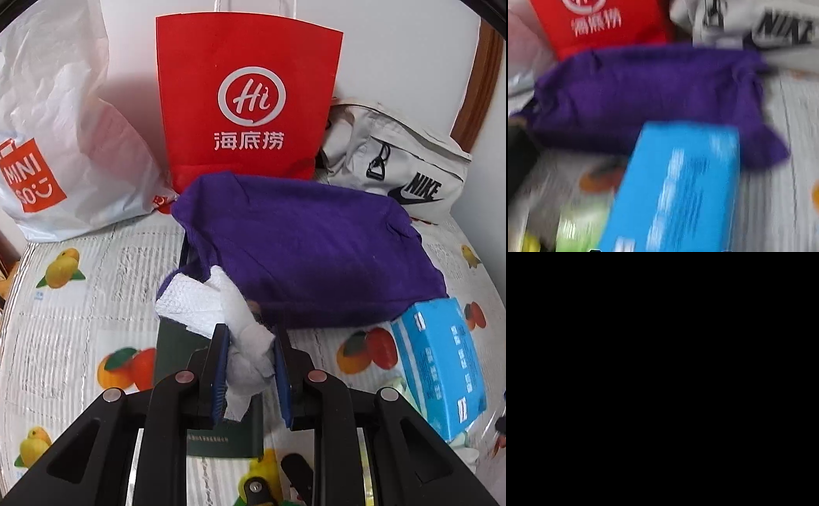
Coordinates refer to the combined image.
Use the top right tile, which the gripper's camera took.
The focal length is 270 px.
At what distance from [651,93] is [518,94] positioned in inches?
12.53

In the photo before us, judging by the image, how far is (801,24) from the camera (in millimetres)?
324

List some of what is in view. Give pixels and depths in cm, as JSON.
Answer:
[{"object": "purple cloth", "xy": [651, 97], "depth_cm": 37.4}, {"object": "blue tissue box", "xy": [676, 206], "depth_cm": 17.5}]

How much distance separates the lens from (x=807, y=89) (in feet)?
1.137

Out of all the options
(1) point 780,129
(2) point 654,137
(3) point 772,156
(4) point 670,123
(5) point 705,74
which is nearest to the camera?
(2) point 654,137

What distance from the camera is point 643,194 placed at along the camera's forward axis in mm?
189

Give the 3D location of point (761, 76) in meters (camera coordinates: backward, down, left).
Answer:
(-0.383, -0.080, -0.144)

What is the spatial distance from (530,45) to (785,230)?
530 millimetres

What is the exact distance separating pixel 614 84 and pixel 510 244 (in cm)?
28.8

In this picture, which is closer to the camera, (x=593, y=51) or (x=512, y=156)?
(x=512, y=156)

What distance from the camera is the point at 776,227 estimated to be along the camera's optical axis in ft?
0.676

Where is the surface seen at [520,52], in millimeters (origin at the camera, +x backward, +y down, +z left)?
(-463, -160, 275)

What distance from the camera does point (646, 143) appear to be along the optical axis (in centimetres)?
23.2

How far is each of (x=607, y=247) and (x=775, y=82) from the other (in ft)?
1.052

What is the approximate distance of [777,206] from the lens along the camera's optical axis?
221 millimetres

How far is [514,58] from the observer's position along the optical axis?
17.95 inches

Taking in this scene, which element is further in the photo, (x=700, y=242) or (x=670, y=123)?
(x=670, y=123)

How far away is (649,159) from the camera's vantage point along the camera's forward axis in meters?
0.215
